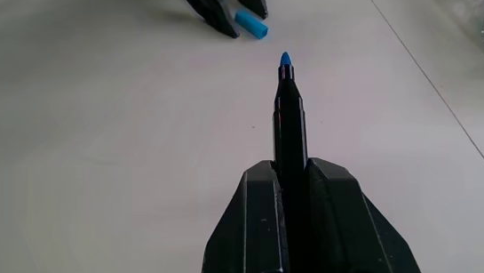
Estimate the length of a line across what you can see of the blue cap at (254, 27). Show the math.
Actual span ≈ 3.5 cm
Opposite edges: (236, 13), (265, 35)
Apparent span = √((265 - 236)² + (35 - 13)²) = 36 px
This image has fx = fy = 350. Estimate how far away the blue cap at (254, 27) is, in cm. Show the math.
Depth = focal length · actual span / apparent span = 350 · 3.5 / 36 = 34.0 cm
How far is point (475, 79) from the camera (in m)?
0.34
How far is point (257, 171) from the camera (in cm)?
9.2
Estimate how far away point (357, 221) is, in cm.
6.5
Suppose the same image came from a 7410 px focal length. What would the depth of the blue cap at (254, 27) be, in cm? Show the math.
Depth = focal length · actual span / apparent span = 7410 · 3.5 / 36 = 720.4 cm
